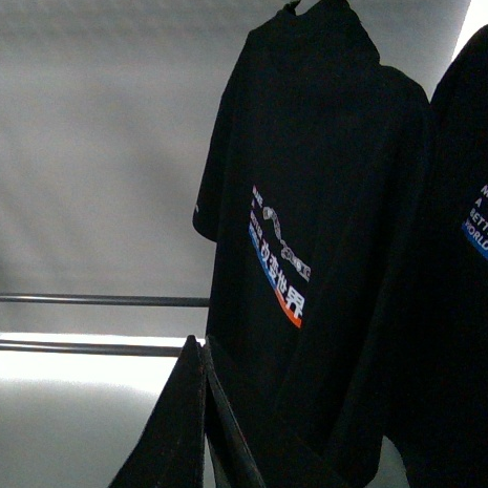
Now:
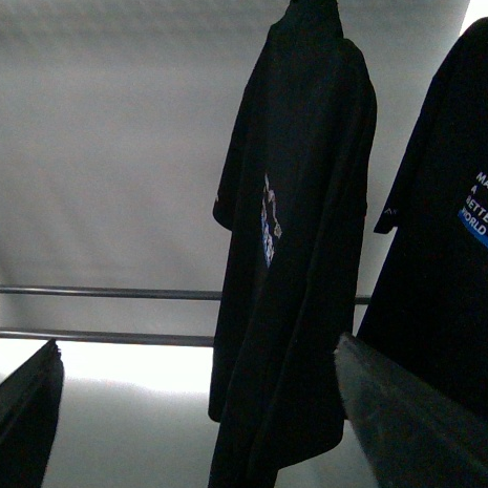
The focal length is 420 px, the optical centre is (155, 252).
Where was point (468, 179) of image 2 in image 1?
[473, 192]
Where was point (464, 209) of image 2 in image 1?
[467, 222]
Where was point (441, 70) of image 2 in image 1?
[447, 76]
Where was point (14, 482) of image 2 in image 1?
on the gripper
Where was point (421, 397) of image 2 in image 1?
on the gripper
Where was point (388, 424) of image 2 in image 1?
on the gripper
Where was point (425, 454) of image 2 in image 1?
on the gripper
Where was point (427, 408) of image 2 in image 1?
on the gripper
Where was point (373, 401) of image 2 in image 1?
on the gripper
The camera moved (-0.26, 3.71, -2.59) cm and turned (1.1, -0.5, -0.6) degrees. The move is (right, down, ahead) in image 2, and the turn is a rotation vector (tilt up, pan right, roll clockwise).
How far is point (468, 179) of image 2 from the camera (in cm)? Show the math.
Same point in image 1: (473, 192)
Lens distortion: small
Without the rotation = (473, 192) rotated by (-1.1, 0.5, 0.6) degrees = (479, 203)
Shift in y = 203 - 179 = 24 px
Pixels from centre = 203 - 252 = -49 px
Depth = (focal length * move down - pixels from centre * move ahead) / shift = (420 * 3.71 - (-49) * (-2.59)) / 24 = (1558.2 - 126.91) / 24 = 1431.29 / 24 = 59.6 cm
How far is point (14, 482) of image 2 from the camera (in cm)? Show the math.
Same point in image 1: it moves with the camera, so can't triangulate
Estimated depth: about 7.5 cm
